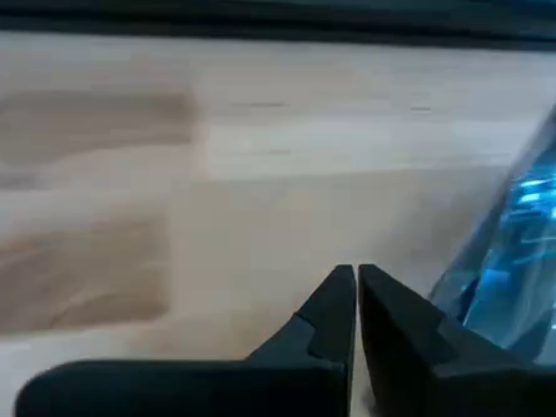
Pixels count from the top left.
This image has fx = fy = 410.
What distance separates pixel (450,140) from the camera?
15.9 cm.
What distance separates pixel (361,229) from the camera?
14.4 cm.
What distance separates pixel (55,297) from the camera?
12.4 cm.
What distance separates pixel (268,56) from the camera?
15.4 cm.
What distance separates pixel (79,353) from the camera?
12.1 cm.
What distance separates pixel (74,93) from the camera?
13.9 cm.
